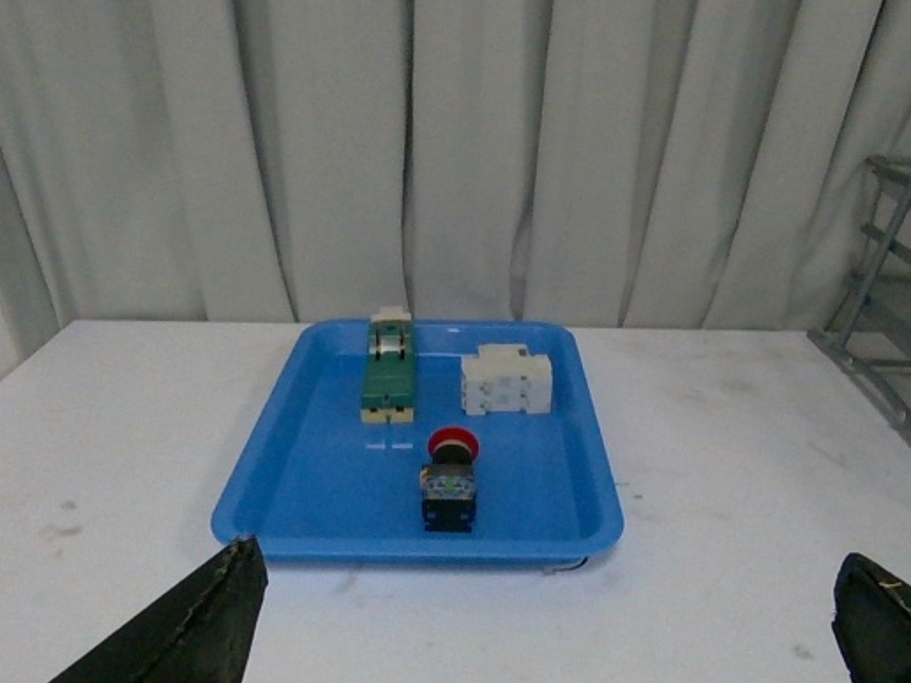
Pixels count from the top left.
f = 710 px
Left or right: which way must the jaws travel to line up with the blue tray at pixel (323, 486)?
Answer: left
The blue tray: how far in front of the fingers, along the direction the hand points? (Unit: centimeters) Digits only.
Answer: 34.9
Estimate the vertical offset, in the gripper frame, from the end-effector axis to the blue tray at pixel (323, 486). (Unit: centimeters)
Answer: 25.3 down
